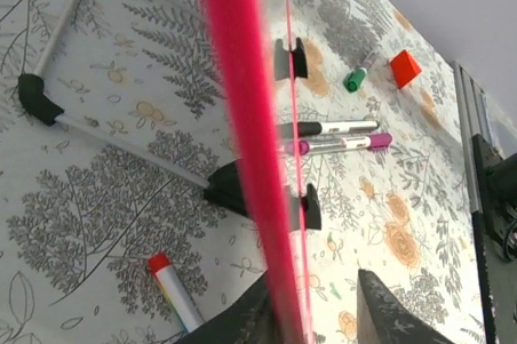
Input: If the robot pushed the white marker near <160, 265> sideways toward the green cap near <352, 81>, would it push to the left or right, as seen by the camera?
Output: right
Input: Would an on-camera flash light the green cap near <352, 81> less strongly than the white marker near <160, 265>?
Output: yes
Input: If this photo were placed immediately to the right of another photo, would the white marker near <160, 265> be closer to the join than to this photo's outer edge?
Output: yes
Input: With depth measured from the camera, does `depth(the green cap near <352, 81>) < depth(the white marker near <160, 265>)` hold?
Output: no
